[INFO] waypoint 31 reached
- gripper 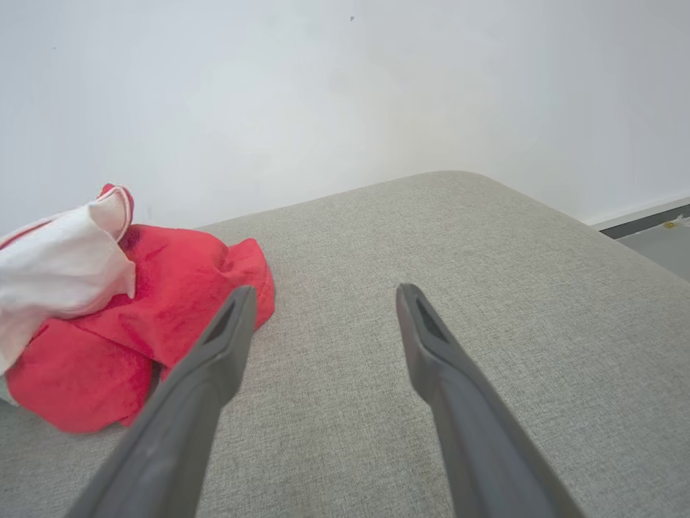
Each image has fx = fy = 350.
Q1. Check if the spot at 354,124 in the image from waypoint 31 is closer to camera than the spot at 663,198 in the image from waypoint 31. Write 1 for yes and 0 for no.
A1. 1

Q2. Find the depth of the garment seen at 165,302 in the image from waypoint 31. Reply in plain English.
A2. The range from the camera to the garment seen at 165,302 in the image from waypoint 31 is 0.199 m.

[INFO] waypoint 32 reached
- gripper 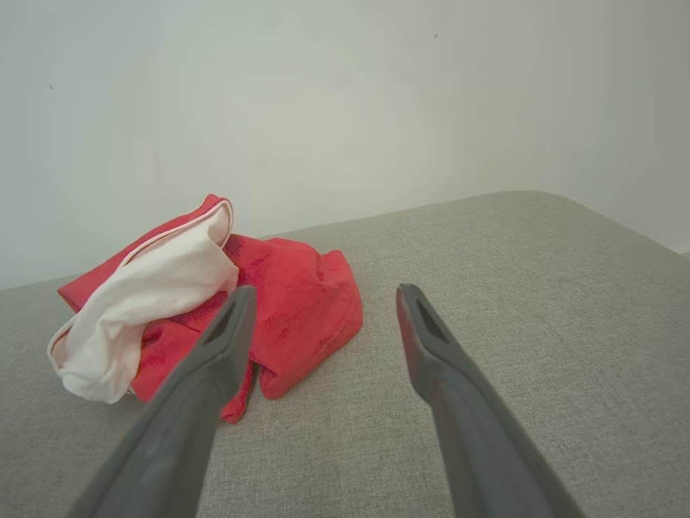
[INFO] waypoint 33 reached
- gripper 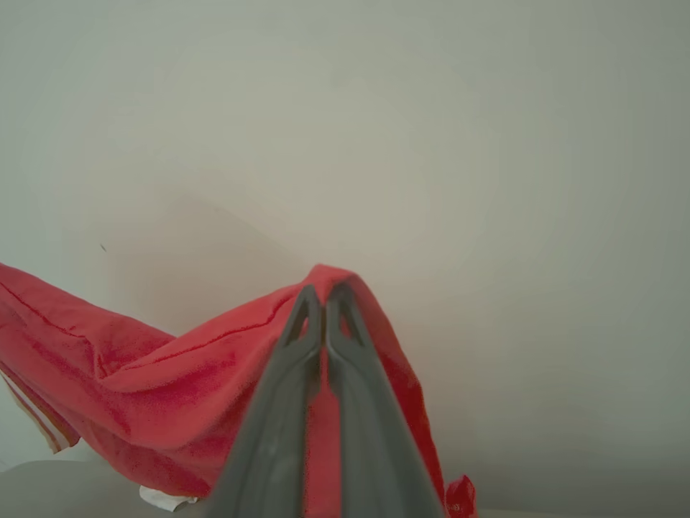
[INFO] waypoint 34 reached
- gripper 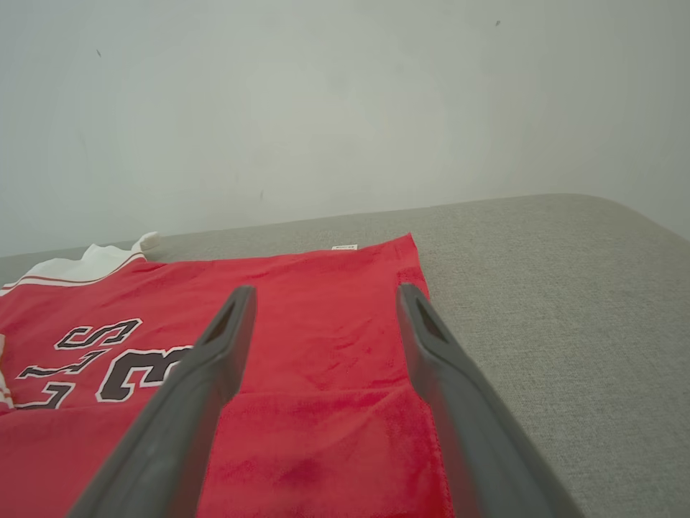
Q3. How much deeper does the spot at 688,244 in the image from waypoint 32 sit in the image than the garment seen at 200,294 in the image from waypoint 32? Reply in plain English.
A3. Relative to the garment seen at 200,294 in the image from waypoint 32, the spot at 688,244 in the image from waypoint 32 is further back by 0.504 m.

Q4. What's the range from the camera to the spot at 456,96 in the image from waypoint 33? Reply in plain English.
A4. The spot at 456,96 in the image from waypoint 33 appears at a camera distance of 0.237 m.

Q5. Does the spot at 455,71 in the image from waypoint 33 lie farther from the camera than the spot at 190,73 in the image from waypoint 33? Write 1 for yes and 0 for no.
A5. 0

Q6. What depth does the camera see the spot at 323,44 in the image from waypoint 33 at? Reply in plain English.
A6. From where the picture was taken, the spot at 323,44 in the image from waypoint 33 is about 0.250 m away.

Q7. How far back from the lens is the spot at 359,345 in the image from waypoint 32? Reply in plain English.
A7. The spot at 359,345 in the image from waypoint 32 lies at roughly 0.245 m from the camera.

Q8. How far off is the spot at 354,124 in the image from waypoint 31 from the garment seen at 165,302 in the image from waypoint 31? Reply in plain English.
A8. The segment joining the garment seen at 165,302 in the image from waypoint 31 and the spot at 354,124 in the image from waypoint 31 has a length of 0.485 m.

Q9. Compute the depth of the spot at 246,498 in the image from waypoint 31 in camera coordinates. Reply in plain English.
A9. The camera sees the spot at 246,498 in the image from waypoint 31 at a depth of 0.155 m.

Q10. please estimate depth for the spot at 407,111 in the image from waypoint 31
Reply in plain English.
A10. The camera sees the spot at 407,111 in the image from waypoint 31 at a depth of 0.610 m.

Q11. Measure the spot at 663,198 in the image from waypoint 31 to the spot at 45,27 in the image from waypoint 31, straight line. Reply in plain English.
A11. The spot at 663,198 in the image from waypoint 31 and the spot at 45,27 in the image from waypoint 31 are 1.214 m apart.

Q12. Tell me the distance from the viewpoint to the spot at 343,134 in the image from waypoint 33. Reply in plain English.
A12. The spot at 343,134 in the image from waypoint 33 appears at a camera distance of 0.268 m.

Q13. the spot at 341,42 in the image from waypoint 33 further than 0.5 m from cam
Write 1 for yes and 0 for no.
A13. 0

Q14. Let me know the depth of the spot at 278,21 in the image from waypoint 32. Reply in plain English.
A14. Relative to the camera, the spot at 278,21 in the image from waypoint 32 sits at a depth of 0.516 m.

